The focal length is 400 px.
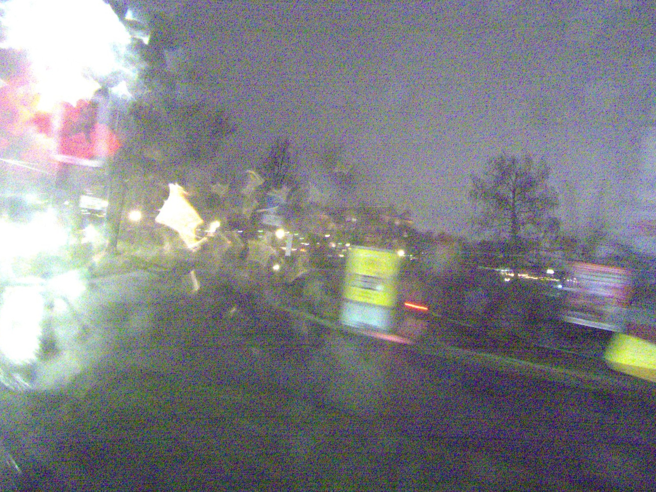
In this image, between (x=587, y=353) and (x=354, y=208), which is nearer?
(x=587, y=353)

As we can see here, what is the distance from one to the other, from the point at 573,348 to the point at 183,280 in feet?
32.5

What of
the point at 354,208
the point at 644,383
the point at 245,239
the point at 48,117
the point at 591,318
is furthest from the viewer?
the point at 354,208

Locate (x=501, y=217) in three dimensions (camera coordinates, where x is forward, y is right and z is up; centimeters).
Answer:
(3494, 1503, 239)

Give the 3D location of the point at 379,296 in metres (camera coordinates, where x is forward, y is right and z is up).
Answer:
(7.22, 0.92, -0.87)

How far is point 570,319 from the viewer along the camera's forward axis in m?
7.97

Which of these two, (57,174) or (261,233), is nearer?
(57,174)

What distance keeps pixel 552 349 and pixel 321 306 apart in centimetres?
507

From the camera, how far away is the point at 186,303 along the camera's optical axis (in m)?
8.23

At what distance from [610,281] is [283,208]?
28.0ft

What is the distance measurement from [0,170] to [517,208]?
151ft

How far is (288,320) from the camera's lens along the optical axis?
7.80 metres

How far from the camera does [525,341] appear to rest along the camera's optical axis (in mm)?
8639

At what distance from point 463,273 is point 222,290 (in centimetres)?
633

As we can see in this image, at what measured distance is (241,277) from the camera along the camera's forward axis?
47.5ft

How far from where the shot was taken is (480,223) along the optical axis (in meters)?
34.7

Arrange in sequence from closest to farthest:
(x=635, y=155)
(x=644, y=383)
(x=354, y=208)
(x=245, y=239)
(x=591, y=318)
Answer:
1. (x=635, y=155)
2. (x=644, y=383)
3. (x=591, y=318)
4. (x=245, y=239)
5. (x=354, y=208)

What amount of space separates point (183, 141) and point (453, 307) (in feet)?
38.6

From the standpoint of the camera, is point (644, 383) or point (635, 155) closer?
point (635, 155)

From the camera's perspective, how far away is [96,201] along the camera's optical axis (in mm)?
38617

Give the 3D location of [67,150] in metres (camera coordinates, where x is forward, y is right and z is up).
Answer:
(5.55, -3.52, 1.24)

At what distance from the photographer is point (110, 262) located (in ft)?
47.3

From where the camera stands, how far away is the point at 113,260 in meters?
15.3
